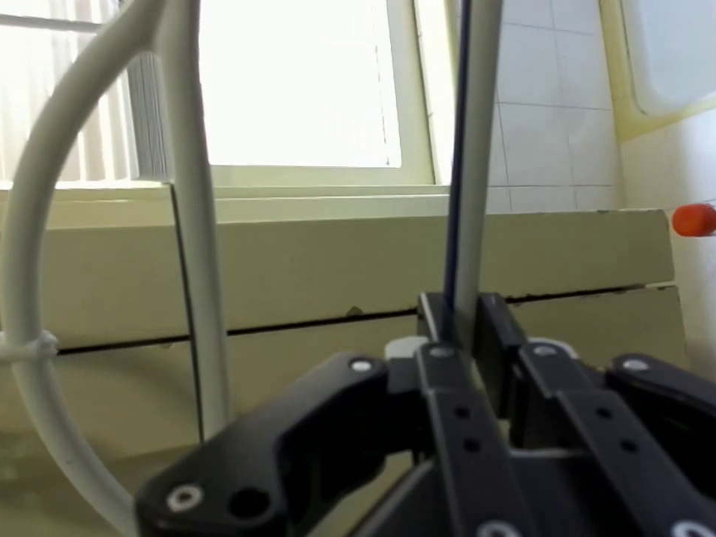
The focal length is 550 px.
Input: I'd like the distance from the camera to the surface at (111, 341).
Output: 210 millimeters
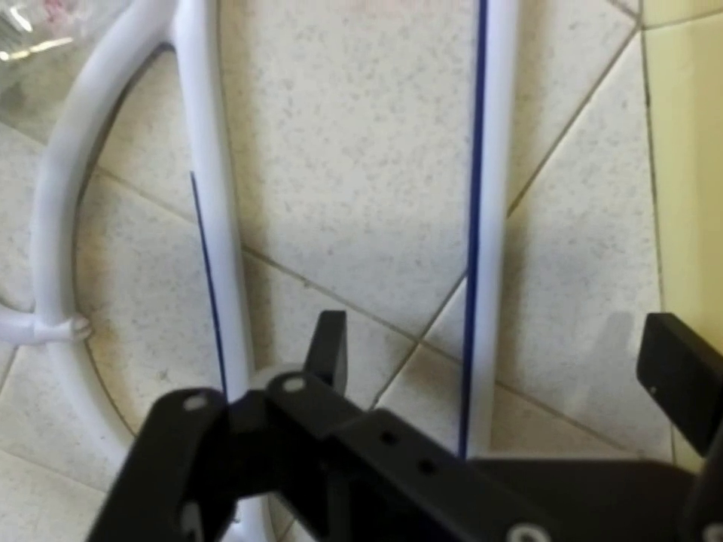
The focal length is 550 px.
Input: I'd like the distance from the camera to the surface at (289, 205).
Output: 163 millimeters
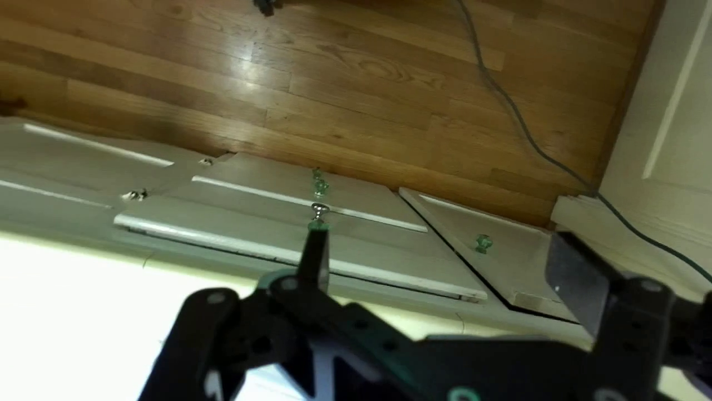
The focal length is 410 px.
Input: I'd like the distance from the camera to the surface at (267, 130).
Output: 1134 millimeters
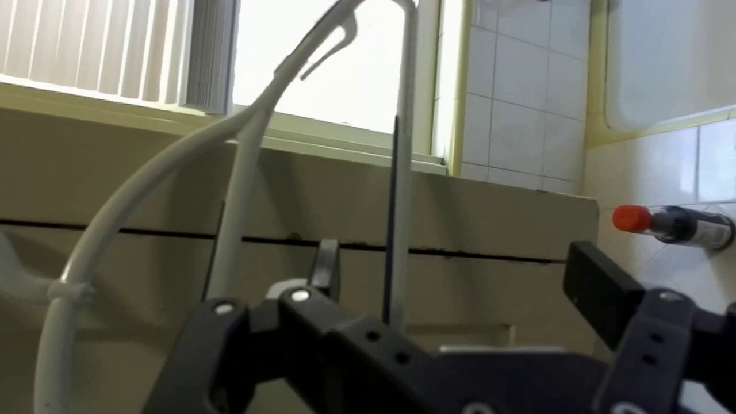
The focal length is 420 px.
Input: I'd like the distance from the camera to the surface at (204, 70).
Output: 501 millimeters
